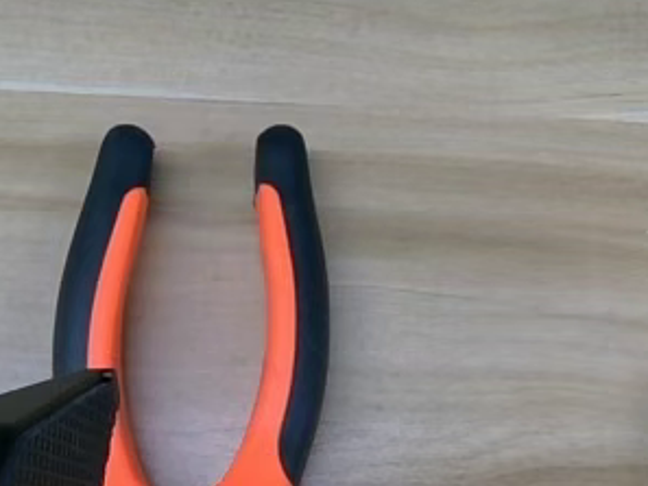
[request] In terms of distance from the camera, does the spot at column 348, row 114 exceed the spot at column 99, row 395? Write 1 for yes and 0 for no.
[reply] 1
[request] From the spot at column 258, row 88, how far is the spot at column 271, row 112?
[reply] 9 mm
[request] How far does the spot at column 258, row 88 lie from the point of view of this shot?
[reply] 232 mm
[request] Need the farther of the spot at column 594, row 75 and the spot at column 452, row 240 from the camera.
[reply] the spot at column 594, row 75
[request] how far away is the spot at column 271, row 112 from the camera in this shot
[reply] 228 mm
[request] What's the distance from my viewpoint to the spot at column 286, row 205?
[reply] 187 mm
